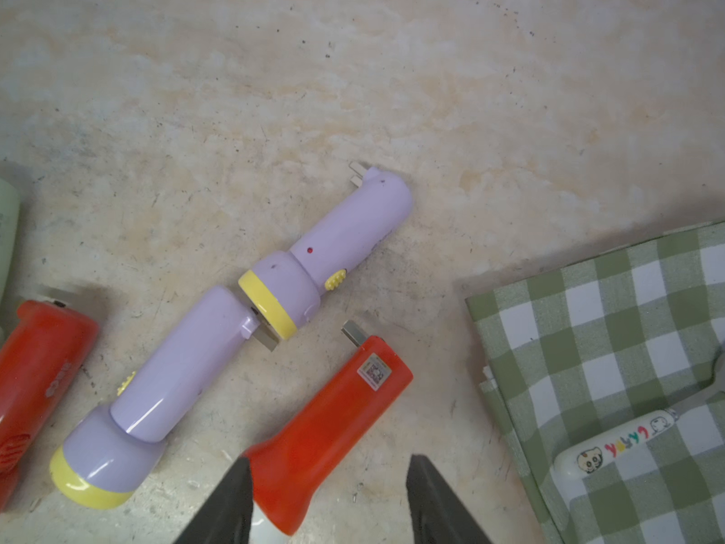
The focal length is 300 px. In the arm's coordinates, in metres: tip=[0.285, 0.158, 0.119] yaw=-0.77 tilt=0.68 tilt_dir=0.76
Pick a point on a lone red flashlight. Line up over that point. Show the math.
Lone red flashlight: at (328, 424)
Where the gripper would land: (331, 418)
Gap right in the picture ≈ -0.002 m
Gap up in the picture ≈ -0.002 m
Picture right, in the arm's axes = (cos(yaw), sin(yaw)) = (cos(-0.77), sin(-0.77)) = (0.718, -0.696)
Picture up, in the arm's axes = (-sin(yaw), cos(yaw)) = (0.696, 0.718)
Move = gap right × picture right + gap up × picture up = -0.002 × (0.718, -0.696) + (-0.002) × (0.696, 0.718) = (-0.003, 0.000) m
Goal = tip + move = (0.285, 0.158) + (-0.003, 0.000) = (0.282, 0.158) m
Length of the move = √((-0.003)² + 0.000²) = 0.003 m
Lined up before moving (within 0.02 m)? 0.003 < 0.02, so yes
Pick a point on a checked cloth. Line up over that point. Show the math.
Checked cloth: at (634, 306)
Where the gripper would land: (331, 418)
Gap right in the picture ≈ 0.193 m
Gap up in the picture ≈ 0.063 m
Picture right, in the arm's axes = (cos(yaw), sin(yaw)) = (cos(-0.77), sin(-0.77)) = (0.718, -0.696)
Picture up, in the arm's axes = (-sin(yaw), cos(yaw)) = (0.696, 0.718)
Move = gap right × picture right + gap up × picture up = 0.193 × (0.718, -0.696) + 0.063 × (0.696, 0.718) = (0.182, -0.089) m
Goal = tip + move = (0.285, 0.158) + (0.182, -0.089) = (0.467, 0.069) m
Length of the move = √(0.182² + (-0.089)²) = 0.203 m
Lined up before moving (within 0.02 m)? 0.203 ≥ 0.02, so no
